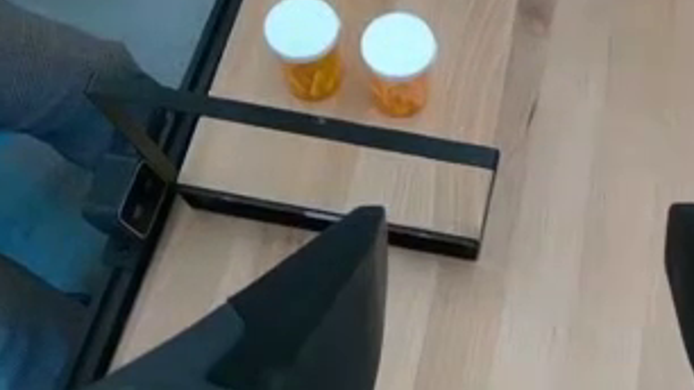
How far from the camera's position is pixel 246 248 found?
525 millimetres

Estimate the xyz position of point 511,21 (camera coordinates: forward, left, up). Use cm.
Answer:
(51.4, -12.0, 12.6)

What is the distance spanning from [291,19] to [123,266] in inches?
7.99

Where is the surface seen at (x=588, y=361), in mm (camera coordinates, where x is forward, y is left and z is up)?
(474, -158, -109)

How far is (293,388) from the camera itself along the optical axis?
68 millimetres

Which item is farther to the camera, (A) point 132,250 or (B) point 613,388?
(A) point 132,250

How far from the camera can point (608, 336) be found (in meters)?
0.478

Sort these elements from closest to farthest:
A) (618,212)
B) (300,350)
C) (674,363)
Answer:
(300,350), (674,363), (618,212)

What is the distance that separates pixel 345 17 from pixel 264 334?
47.8 cm

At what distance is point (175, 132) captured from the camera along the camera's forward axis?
0.521 metres

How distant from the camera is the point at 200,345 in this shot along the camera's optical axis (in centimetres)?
6.9

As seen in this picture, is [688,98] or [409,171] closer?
[409,171]

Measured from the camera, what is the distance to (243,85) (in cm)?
51.3

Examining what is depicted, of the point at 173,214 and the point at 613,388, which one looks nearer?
the point at 613,388

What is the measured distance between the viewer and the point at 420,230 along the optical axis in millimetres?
472

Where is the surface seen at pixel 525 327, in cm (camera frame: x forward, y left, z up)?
(48.7, -11.9, -8.8)

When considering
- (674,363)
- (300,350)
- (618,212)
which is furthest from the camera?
(618,212)

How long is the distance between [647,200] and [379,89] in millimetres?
212

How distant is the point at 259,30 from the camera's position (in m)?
0.527

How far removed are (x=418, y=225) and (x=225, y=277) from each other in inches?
5.48

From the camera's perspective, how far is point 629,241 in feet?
1.631

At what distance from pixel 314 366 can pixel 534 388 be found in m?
0.432

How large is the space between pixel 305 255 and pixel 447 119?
415mm
